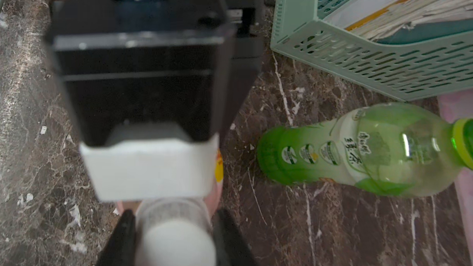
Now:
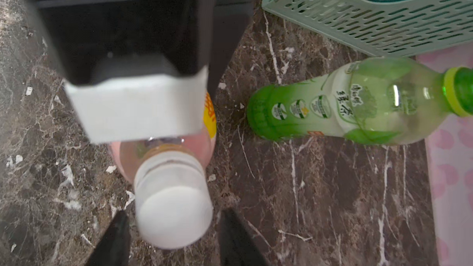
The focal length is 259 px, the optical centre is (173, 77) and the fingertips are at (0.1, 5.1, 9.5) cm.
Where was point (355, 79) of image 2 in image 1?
[363, 126]
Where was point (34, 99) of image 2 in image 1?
[48, 138]
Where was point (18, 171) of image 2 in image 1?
[28, 209]
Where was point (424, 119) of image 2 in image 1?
[439, 171]
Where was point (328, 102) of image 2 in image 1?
[336, 148]
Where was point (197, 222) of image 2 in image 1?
out of view
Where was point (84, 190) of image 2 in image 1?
[90, 231]
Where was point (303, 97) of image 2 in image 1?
[312, 142]
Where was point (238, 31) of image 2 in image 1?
[248, 83]
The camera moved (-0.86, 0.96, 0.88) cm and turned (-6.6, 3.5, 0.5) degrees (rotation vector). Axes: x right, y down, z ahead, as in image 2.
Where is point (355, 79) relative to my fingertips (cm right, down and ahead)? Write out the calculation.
In image 1: (363, 126)
Lens distortion: small
Corrected for the turn = (363, 126) rotated by (6.6, -3.5, -0.5) degrees = (338, 93)
Parallax in x = 338 - 355 = -17 px
Pixels from centre = 338 - 173 = 165 px
Depth = (focal length × move right - pixels from centre × move ahead) / parallax = (259 × (-0.86) - 165 × 0.88) / (-17) = (-222.74 - 145.2) / (-17) = -367.94 / (-17) = 21.6 cm
Right of the camera = (x - centre x) × depth / focal length = (355 - 173) × 21.6 / 259 = 15.2 cm
Down from the camera = (y - centre y) × depth / focal length = (79 - 77) × 21.6 / 259 = 0.2 cm
Offset = (right, down, depth) - fingertips = (15.2, 0.2, 21.6) - (0.1, 5.1, 9.5) = (15.1, -4.9, 12.1) cm
Would the fingertips close on that exact spot? no
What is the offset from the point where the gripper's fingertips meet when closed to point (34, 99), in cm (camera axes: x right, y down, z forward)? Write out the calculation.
In image 1: (48, 138)
Lens distortion: small, but non-square pixels can throw off triangulation
Depth ≈ 27.6 cm
Right of the camera ≈ -14.9 cm
Down from the camera ≈ 2.2 cm
Offset = (right, down, depth) - fingertips = (-14.9, 2.2, 27.6) - (0.1, 5.1, 9.5) = (-15.0, -2.9, 18.1) cm
Would the fingertips close on that exact spot? no
